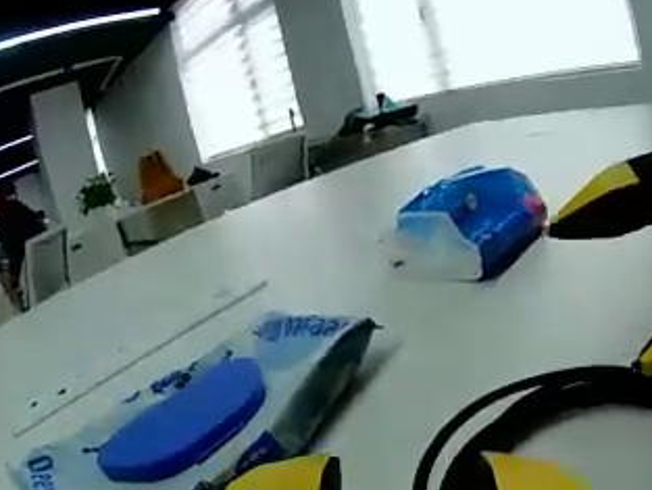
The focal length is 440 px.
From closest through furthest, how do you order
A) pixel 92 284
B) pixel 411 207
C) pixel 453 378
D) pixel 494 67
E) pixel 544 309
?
pixel 453 378 → pixel 544 309 → pixel 411 207 → pixel 92 284 → pixel 494 67

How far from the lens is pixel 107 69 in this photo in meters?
4.82

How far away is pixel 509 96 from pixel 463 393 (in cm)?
227.4

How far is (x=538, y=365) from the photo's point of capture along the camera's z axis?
0.650 ft

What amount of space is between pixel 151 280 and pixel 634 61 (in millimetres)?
2176

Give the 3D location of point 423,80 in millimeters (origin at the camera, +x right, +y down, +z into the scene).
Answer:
(558, -995, 2483)

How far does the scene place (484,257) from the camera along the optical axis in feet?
1.01

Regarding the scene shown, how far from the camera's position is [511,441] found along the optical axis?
0.511 feet

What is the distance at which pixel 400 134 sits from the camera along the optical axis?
7.801ft

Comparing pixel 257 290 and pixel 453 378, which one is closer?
pixel 453 378

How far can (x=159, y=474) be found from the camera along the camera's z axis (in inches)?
6.80

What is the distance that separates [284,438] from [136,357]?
0.24m

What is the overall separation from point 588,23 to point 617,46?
0.19m

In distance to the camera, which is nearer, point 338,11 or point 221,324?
point 221,324

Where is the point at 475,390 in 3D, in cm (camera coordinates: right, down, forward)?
(7.1, 7.2, 19.9)

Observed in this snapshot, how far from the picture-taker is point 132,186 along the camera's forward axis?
5.52 metres

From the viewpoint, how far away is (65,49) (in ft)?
12.20

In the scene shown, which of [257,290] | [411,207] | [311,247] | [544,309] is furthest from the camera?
[311,247]

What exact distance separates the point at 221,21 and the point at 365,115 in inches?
82.71

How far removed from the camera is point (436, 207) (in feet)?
1.08

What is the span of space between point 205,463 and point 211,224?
0.88 m

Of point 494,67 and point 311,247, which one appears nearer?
point 311,247

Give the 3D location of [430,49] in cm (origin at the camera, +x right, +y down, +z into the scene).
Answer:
(57.1, -116.2, 237.4)
